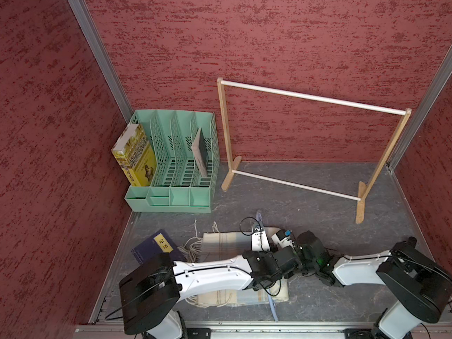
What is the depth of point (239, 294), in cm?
83.0
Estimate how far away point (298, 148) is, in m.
1.213
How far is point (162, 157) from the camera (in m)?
1.140
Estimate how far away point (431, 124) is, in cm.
100.2
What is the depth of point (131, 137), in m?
0.938
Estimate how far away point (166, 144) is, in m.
1.177
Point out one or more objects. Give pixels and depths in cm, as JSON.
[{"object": "wooden clothes rack", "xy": [234, 162], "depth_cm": 122.5}, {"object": "green plastic file organizer", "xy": [179, 188], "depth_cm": 101.3}, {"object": "yellow book", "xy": [133, 151], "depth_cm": 95.7}, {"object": "dark thin book in organizer", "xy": [199, 148], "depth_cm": 103.2}]
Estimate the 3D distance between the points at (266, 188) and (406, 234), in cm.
59.2
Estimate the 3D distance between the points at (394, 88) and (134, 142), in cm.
101.3
